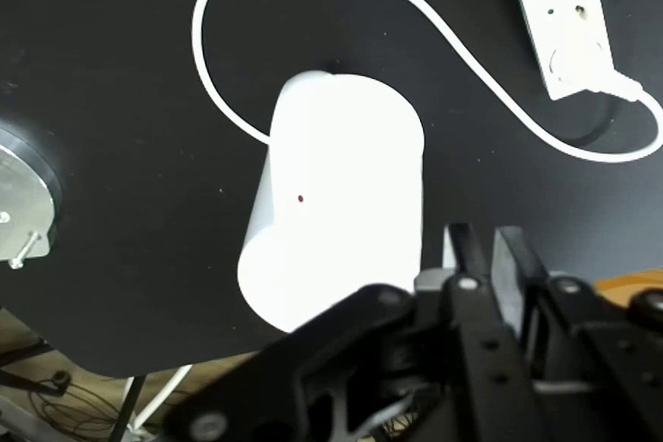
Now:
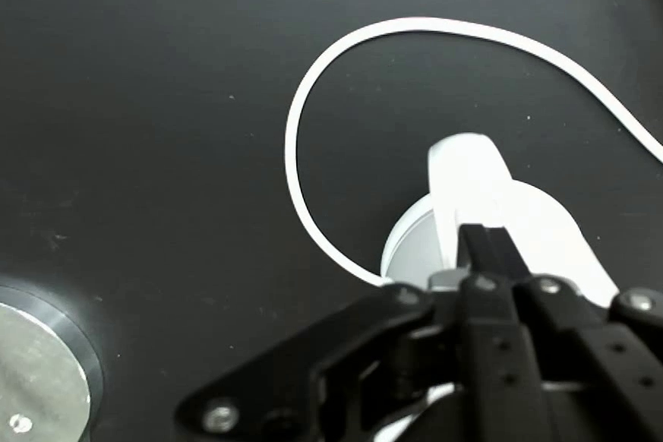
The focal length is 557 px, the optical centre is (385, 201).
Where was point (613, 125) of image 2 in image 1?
[447, 47]
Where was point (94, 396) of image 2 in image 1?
[56, 200]
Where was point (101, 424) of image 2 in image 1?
[63, 219]
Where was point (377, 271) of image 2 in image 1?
[267, 132]
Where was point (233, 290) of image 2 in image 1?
[158, 136]
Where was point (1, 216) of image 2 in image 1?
out of view
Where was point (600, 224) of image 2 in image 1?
[434, 115]
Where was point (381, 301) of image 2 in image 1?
on the gripper
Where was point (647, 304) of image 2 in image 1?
on the gripper
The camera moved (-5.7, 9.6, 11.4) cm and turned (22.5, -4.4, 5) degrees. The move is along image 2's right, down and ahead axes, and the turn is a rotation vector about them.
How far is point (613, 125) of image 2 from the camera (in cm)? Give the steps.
Same point in image 1: (447, 47)
Lens distortion: small
Without the rotation = (447, 47) rotated by (-22.5, 4.4, -5) degrees = (485, 263)
Parallax in y = 263 − 125 = 138 px
Pixels from centre = 263 − 201 = 62 px
Depth = (focal length × move down − pixels from centre × move ahead) ÷ parallax = (557 × 9.6 − 62 × 11.4) ÷ 138 = (5347.2 − 706.8) ÷ 138 = 4640.4 ÷ 138 = 33.6 cm
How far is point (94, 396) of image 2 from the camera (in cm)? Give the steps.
Same point in image 1: (56, 200)
Lens distortion: small
Without the rotation = (56, 200) rotated by (-22.5, 4.4, -5) degrees = (96, 455)
Parallax in y = 455 − 396 = 59 px
Pixels from centre = 455 − 201 = 254 px
Depth = (focal length × move down − pixels from centre × move ahead) ÷ parallax = (557 × 9.6 − 254 × 11.4) ÷ 59 = (5347.2 − 2895.6) ÷ 59 = 2451.6 ÷ 59 = 41.6 cm
